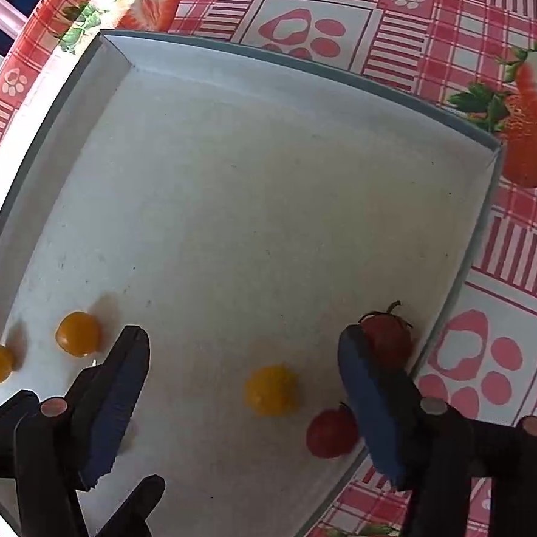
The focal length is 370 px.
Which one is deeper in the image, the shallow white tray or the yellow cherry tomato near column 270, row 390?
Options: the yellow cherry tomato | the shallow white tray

the shallow white tray

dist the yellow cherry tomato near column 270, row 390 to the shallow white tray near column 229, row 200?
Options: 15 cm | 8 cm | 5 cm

8 cm

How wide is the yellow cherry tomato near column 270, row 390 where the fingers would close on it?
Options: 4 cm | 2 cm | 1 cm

2 cm

